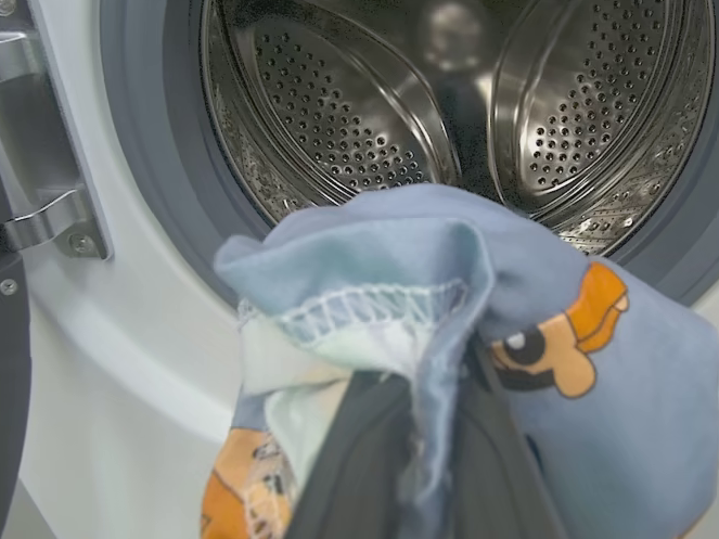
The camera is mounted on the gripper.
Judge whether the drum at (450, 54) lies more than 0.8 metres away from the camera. no
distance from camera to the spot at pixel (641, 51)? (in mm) 519 millimetres
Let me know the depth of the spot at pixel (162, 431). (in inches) 13.9 inches
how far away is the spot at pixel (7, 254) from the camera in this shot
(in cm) 26.2 centimetres
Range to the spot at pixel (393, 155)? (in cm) 62.1 centimetres
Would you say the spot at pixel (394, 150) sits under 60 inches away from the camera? yes
